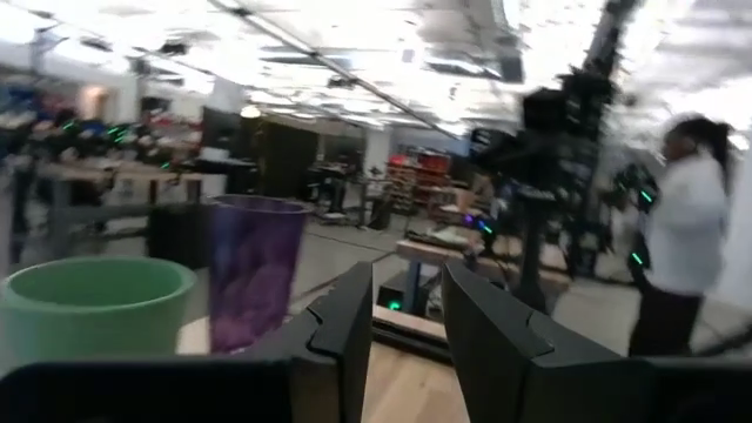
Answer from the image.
* **hand-frame displacement to the green cup:** left by 0.166 m, down by 0.072 m, forward by 0.113 m
* **lateral correction for the purple tumbler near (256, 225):** left by 0.113 m
* **the purple tumbler forward separation from the gripper tips along the gripper's pointing direction:** 0.199 m
